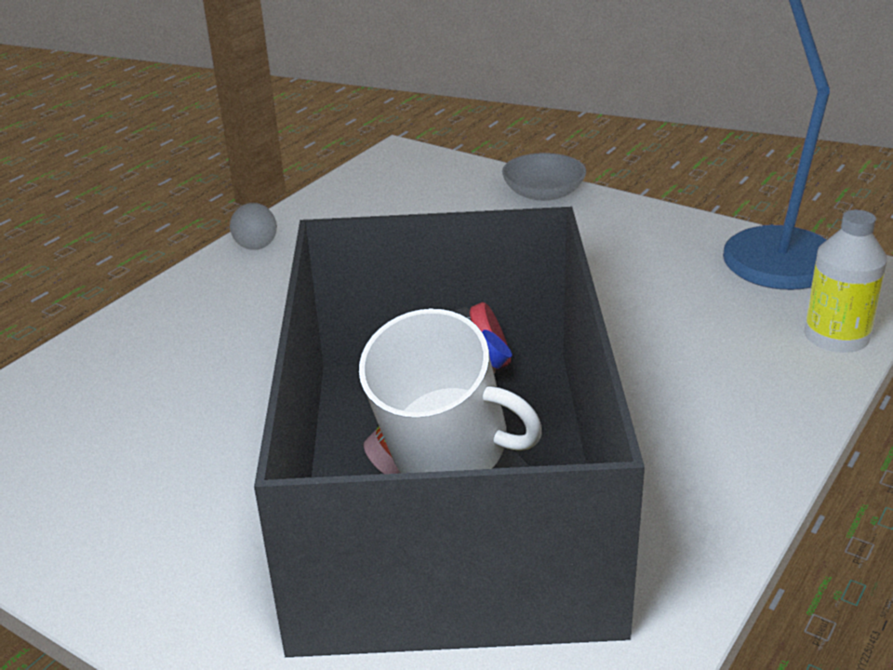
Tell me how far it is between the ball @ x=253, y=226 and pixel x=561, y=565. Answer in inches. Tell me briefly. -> Looks like 27.0 in.
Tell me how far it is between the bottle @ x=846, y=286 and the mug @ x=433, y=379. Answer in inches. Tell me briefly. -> Looks like 18.9 in.
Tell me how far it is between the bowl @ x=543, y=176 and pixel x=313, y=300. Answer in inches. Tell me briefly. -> Looks like 20.3 in.
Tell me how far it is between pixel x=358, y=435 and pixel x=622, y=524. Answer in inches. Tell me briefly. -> Looks like 13.6 in.
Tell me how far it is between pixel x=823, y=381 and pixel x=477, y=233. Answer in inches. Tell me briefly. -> Looks like 14.7 in.
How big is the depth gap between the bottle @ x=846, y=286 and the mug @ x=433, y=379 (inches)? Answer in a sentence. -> Depth difference is 9.7 in.
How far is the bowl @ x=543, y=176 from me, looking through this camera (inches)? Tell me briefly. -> Depth: 58.0 in.
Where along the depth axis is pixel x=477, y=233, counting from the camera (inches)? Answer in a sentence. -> The camera is 41.3 in from pixel x=477, y=233.
